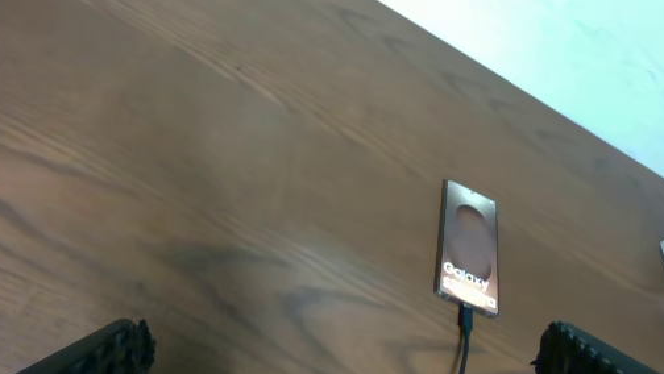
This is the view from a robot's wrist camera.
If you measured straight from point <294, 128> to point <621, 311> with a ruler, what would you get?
roughly 0.489 meters
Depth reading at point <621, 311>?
roughly 0.548 meters
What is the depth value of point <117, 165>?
roughly 0.371 meters
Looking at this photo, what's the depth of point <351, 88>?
roughly 0.561 meters
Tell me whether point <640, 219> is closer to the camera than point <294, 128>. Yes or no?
no
